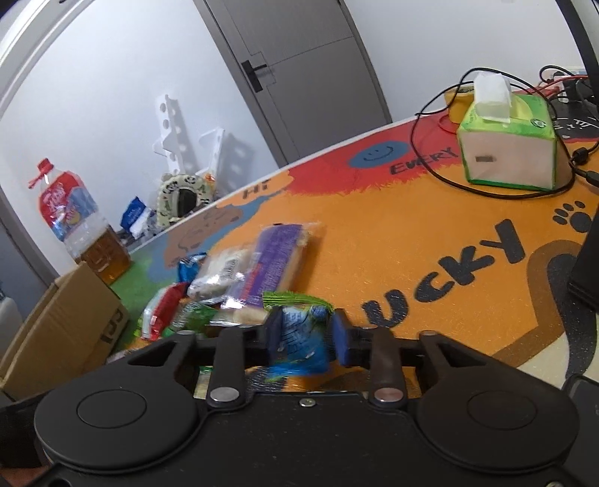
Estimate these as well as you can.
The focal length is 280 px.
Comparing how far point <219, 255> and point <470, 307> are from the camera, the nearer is point <470, 307>.
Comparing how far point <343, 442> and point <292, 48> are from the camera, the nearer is point <343, 442>.
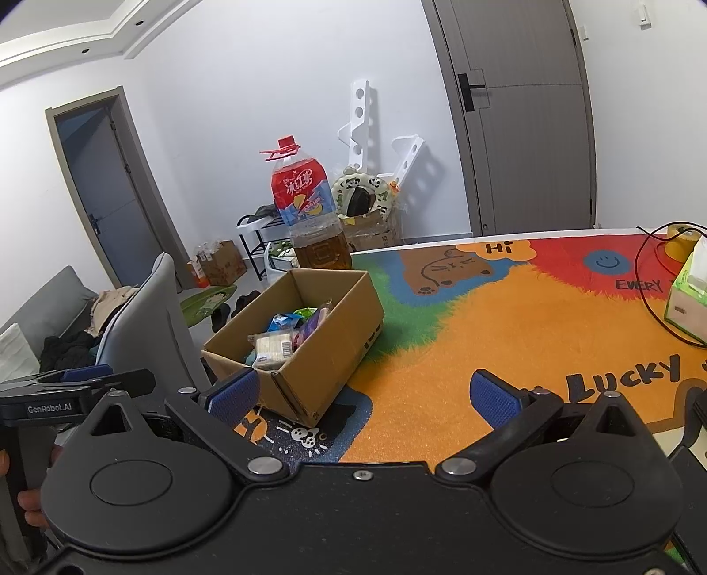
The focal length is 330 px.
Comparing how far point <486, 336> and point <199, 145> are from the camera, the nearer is point <486, 336>.
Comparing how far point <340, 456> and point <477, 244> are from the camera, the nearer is point <340, 456>.
